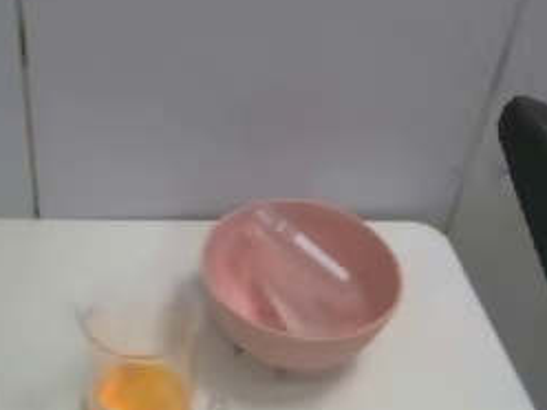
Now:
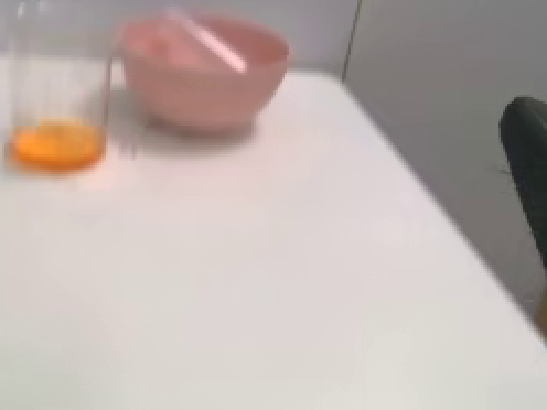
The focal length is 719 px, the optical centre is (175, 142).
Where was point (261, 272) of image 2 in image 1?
out of view
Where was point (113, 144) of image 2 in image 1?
[201, 396]
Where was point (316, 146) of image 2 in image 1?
[425, 375]
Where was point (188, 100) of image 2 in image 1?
[284, 354]
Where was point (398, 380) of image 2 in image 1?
out of view
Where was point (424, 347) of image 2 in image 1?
out of view
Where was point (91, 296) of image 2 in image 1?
out of view
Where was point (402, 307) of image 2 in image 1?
out of view
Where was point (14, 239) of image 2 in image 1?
out of view
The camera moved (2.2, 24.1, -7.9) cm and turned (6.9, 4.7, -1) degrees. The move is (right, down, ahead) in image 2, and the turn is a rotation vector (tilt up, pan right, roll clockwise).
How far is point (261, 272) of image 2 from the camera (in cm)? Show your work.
Same point in image 1: out of view, so can't triangulate
Estimated depth: about 44.2 cm
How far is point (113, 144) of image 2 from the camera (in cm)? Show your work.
Same point in image 1: (201, 396)
Lens distortion: small
Corrected for the turn = (201, 396) rotated by (-6.9, -4.7, 1) degrees = (136, 498)
Shift in y = 498 - 144 = 354 px
Pixels from centre = 498 - 142 = 356 px
Depth = (focal length * move down - pixels from centre * move ahead) / shift = (719 * 24.1 - 356 * (-7.9)) / 354 = (17327.9 - (-2812.4)) / 354 = 20140.3 / 354 = 56.9 cm
